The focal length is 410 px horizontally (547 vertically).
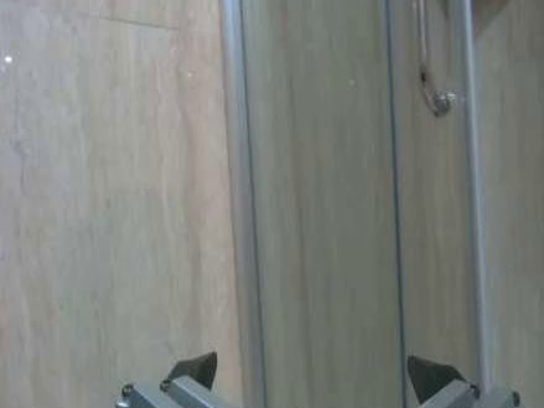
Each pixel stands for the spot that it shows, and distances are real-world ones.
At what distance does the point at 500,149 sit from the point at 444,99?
861 mm

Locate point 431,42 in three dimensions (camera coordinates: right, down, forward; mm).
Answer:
(182, -137, 458)

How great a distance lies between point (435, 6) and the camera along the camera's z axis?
17.88 inches

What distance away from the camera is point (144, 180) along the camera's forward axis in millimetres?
722

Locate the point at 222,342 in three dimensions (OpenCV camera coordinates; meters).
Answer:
(-0.096, 0.204, 0.792)

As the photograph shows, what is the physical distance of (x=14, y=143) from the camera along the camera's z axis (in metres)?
0.626

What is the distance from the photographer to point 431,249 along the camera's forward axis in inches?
18.98

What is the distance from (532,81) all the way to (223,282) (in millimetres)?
950

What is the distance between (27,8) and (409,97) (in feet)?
1.859

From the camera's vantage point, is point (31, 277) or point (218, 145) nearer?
point (31, 277)

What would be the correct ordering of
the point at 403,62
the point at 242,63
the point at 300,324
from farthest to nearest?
1. the point at 242,63
2. the point at 300,324
3. the point at 403,62

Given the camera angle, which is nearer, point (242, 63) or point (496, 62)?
point (242, 63)

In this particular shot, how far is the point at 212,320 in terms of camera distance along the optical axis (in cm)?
78.2

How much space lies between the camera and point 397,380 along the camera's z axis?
20.34 inches

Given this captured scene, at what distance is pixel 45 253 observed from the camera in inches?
25.28

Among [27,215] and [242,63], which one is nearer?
[27,215]

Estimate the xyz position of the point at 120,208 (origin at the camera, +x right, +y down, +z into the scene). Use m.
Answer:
(-0.254, 0.007, 0.700)

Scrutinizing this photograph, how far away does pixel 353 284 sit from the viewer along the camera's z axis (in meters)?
0.583

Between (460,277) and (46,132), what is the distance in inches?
24.20

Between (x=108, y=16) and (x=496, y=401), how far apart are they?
28.38 inches

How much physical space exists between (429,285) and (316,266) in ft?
0.687

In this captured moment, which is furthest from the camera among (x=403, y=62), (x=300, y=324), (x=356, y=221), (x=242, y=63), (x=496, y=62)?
(x=496, y=62)

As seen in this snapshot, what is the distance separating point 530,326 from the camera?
111.2 cm
